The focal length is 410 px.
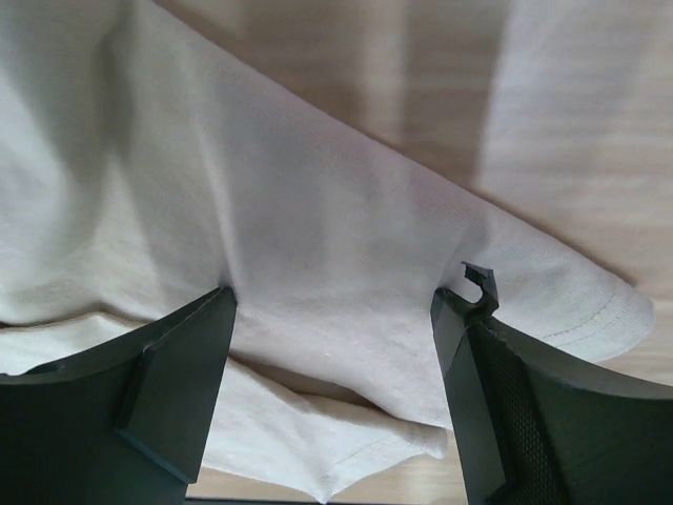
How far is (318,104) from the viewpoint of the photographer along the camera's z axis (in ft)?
0.343

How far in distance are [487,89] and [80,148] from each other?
107 millimetres

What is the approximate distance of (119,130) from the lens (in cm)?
11.1

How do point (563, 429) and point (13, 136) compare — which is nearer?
point (563, 429)

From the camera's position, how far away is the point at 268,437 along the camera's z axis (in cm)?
21.1

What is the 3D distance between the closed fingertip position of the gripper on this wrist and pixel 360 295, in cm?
1.2

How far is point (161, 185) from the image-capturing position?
0.122 meters

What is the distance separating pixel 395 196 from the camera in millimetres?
119

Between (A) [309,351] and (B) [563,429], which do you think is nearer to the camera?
(B) [563,429]

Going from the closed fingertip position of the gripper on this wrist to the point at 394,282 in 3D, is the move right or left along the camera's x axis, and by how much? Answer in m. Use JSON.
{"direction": "right", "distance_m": 0.022}

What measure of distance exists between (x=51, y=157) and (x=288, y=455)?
0.183m

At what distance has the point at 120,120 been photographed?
0.358 feet

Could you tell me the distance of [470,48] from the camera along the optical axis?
9.5 centimetres

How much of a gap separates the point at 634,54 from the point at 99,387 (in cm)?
13.2

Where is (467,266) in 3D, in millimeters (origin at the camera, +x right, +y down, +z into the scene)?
(42, 5, 133)

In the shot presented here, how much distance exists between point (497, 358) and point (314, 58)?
8.2 centimetres

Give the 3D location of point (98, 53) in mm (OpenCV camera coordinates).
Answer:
(-57, -47, 97)

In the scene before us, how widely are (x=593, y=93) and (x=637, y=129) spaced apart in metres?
0.018

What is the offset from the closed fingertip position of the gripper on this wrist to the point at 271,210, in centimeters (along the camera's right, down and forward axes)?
(-1.7, -3.1, -2.4)

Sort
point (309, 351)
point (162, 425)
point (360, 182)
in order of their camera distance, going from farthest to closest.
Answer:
point (309, 351) → point (360, 182) → point (162, 425)

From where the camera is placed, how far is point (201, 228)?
0.131 metres

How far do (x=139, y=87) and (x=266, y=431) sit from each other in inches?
6.67

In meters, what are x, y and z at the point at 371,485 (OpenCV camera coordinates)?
(0.022, 0.151, 0.264)

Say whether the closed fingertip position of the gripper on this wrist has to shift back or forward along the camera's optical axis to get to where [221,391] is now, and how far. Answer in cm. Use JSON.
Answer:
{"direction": "forward", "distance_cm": 3.9}

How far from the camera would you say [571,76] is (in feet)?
0.322

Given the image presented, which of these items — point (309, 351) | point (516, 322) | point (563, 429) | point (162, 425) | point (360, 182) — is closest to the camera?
point (563, 429)
